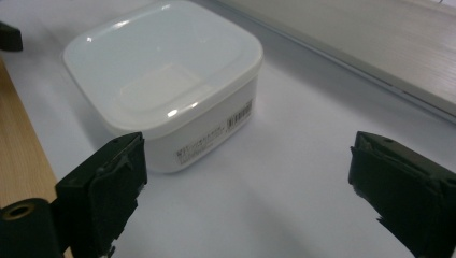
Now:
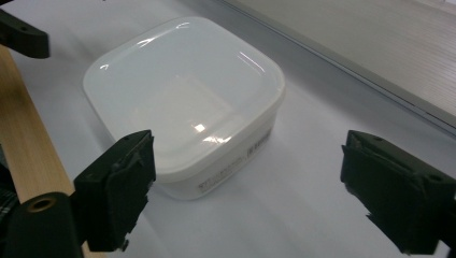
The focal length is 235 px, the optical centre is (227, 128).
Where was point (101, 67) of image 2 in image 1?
[83, 41]
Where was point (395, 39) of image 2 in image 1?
[371, 27]
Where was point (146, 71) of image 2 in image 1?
[127, 44]
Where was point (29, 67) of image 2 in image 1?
[14, 57]
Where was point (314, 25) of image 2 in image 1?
[295, 16]
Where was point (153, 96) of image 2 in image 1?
[132, 64]
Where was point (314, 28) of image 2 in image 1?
[295, 19]
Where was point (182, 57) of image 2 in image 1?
[163, 32]
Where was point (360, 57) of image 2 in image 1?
[338, 42]
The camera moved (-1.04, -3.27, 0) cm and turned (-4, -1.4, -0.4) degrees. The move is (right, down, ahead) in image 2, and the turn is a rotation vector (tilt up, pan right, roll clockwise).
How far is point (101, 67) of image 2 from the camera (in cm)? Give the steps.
Match in image 1: (83, 41)
Lens distortion: small
Without the rotation = (83, 41) rotated by (4, 1.4, 0.4) degrees = (87, 22)
Disparity in y = 22 - 67 = -45 px
Pixels from centre = 22 - 128 = -106 px
Depth = (focal length * move down - pixels from centre * move ahead) / disparity = (235 * (-3.27) - (-106) * 0) / (-45) = (-768.45 - 0) / (-45) = -768.45 / (-45) = 17.1 cm
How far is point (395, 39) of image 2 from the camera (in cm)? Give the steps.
Match in image 1: (371, 27)
Lens distortion: small
Without the rotation = (371, 27) rotated by (4, 1.4, 0.4) degrees = (385, 6)
Disparity in y = 6 - 39 = -33 px
Pixels from centre = 6 - 128 = -122 px
Depth = (focal length * move down - pixels from centre * move ahead) / disparity = (235 * (-3.27) - (-122) * 0) / (-33) = (-768.45 - 0) / (-33) = -768.45 / (-33) = 23.3 cm
